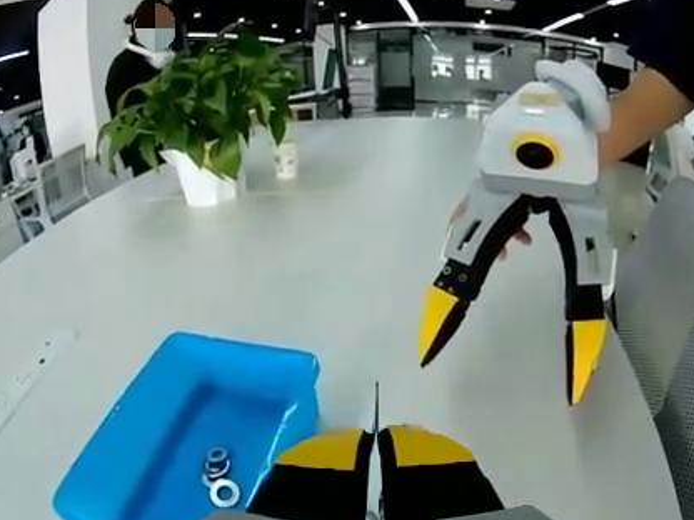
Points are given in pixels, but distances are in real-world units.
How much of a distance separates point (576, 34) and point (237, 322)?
6629 millimetres

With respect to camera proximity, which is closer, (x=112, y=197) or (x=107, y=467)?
(x=107, y=467)

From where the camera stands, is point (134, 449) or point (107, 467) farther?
point (134, 449)

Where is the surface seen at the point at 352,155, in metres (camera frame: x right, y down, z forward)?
(0.013, -0.275, 0.902)

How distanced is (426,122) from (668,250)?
1333 millimetres

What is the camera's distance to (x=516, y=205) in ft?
0.700

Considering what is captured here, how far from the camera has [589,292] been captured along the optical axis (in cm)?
16.0

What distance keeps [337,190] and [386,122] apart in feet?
3.169

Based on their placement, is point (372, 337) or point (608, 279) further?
point (372, 337)

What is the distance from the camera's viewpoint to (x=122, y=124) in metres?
0.499

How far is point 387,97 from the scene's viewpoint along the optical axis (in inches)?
216.02

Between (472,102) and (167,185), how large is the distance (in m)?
5.460

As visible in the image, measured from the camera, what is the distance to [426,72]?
16.870 feet

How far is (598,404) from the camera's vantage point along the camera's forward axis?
7.75 inches

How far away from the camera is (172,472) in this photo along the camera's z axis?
185mm

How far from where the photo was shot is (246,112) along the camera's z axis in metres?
0.553

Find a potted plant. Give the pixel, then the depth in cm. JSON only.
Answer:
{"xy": [199, 119], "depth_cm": 51.3}

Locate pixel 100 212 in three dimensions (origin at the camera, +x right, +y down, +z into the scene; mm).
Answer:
(-648, -128, 755)
